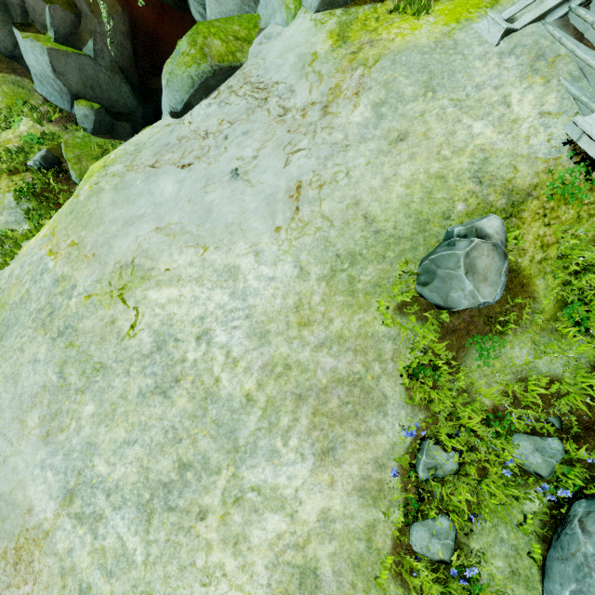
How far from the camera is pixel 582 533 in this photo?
11.4 feet

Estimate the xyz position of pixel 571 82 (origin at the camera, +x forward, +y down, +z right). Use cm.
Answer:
(451, -326, 415)

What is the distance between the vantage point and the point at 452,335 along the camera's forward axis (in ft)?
15.6

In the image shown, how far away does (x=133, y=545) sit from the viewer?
15.3ft

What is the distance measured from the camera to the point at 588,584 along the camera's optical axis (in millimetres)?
3168

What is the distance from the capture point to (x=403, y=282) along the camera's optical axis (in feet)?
14.6

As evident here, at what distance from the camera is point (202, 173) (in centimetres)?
596

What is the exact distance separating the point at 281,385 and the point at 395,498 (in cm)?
244

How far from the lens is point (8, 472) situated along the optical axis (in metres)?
5.49

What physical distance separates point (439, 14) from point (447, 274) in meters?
4.99

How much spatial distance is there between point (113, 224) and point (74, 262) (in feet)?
3.98

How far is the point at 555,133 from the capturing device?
4445mm

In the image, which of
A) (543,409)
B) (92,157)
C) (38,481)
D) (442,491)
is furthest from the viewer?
(92,157)

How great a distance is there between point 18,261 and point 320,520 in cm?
961

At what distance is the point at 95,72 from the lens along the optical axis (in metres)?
11.9

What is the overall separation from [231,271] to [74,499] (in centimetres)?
475

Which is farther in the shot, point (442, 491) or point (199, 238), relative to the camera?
point (199, 238)

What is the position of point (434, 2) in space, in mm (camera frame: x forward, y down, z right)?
(5582, -5538, 2573)

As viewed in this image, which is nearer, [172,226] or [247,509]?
[247,509]

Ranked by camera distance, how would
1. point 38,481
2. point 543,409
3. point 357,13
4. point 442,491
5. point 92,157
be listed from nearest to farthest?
point 442,491
point 543,409
point 38,481
point 357,13
point 92,157

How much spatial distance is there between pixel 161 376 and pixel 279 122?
5.14 metres

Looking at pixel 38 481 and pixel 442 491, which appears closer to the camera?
pixel 442 491

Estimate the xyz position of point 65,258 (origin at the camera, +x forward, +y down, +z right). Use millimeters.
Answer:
(6613, -858, -5156)
